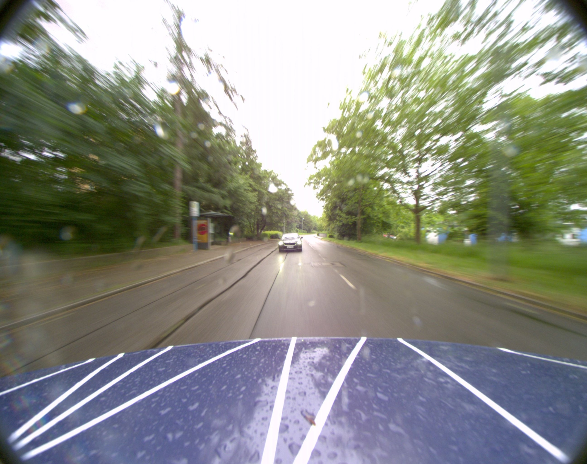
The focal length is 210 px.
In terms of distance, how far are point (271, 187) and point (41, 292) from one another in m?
28.9

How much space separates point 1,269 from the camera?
5.36m

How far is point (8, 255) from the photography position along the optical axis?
5.79 meters

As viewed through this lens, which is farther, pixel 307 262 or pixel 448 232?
pixel 448 232

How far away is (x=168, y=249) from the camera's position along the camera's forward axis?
1198 cm

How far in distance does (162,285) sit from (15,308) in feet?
9.19

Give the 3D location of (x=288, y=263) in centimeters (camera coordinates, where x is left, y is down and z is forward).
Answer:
(33, 156, 1101)

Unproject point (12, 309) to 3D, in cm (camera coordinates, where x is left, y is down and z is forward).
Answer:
(567, 151, 414)

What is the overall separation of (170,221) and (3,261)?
536 cm

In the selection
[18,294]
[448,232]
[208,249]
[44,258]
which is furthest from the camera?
[448,232]

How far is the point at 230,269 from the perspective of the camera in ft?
30.9

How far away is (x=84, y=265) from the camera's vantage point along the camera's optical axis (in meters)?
7.20

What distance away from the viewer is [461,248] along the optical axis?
472 inches

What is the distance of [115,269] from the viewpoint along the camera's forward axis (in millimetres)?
8194

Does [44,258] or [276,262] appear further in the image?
[276,262]

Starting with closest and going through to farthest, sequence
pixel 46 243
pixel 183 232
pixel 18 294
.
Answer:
1. pixel 18 294
2. pixel 46 243
3. pixel 183 232

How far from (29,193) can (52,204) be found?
495 mm

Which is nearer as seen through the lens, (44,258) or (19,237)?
(19,237)

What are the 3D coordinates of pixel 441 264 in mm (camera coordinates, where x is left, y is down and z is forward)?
(-6202, 1273, 8703)

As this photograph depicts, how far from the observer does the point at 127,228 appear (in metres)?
9.50

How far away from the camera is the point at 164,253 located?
11490 millimetres

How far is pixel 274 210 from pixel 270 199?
6.61 m

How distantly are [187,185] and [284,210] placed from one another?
17.0 meters
